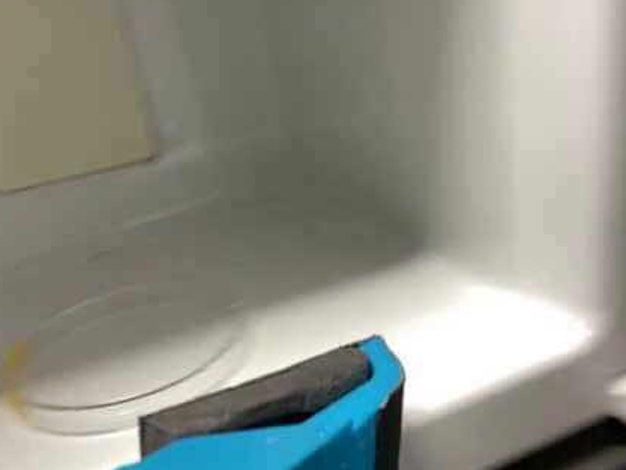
<question>Depth to point (376, 36), please. No need to be exact.</question>
<answer>32 cm</answer>
<question>Quick one: depth of point (455, 50)? No need to be exact.</question>
<answer>27 cm</answer>
<question>Which is the more distant of point (89, 149) and point (436, 56)?</question>
<answer>point (89, 149)</answer>
<question>Is point (186, 376) nearer the camera than point (383, 137), or is it the reverse?</question>
<answer>point (186, 376)</answer>
<question>Length of the straight line joining point (436, 56) and point (376, 36)? No need to be exact.</question>
<answer>5 cm</answer>
<question>i need the depth for point (204, 320)
No need to be exact.</question>
<answer>32 cm</answer>
